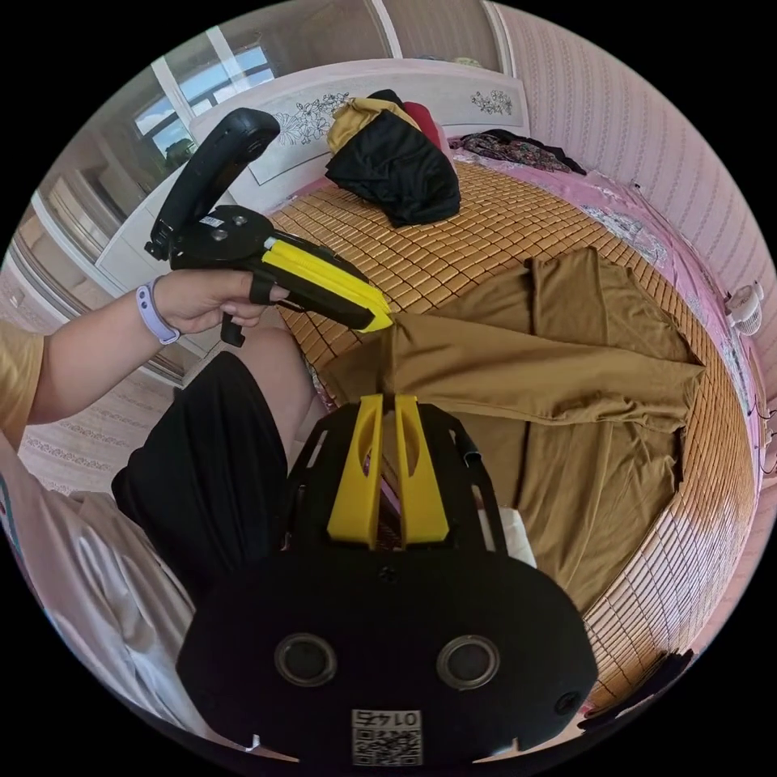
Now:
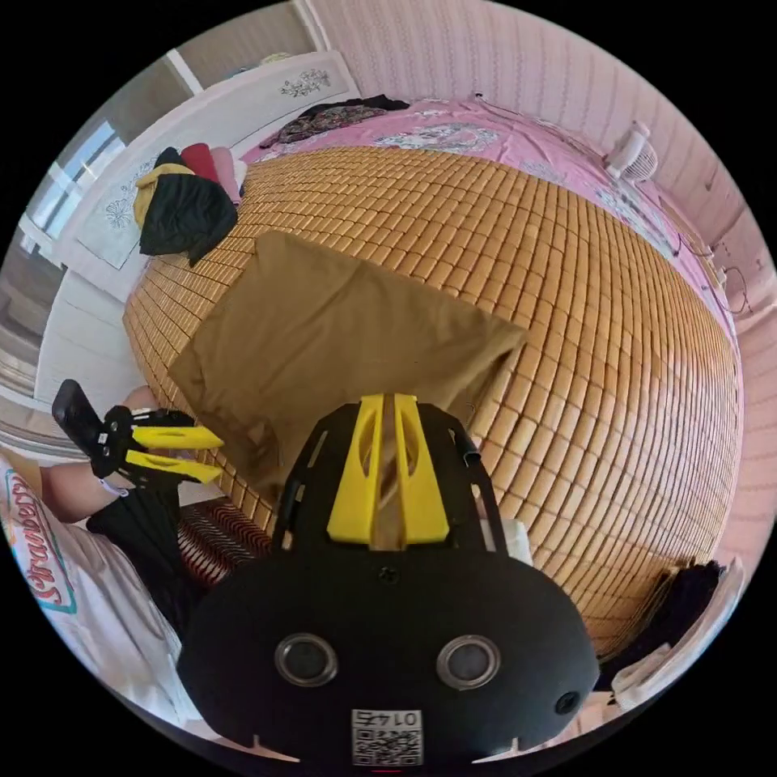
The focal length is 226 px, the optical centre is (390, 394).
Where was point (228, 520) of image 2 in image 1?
hidden
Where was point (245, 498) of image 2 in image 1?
hidden
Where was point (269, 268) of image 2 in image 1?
[546, 301]
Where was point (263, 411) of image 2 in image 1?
[551, 483]
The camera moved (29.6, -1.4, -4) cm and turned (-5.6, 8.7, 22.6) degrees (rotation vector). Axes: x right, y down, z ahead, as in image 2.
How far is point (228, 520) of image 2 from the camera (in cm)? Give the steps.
Same point in image 1: hidden, so can't triangulate
Depth ~ 34.6 cm
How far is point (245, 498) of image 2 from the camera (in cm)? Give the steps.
Same point in image 1: hidden, so can't triangulate
Depth ~ 23.1 cm
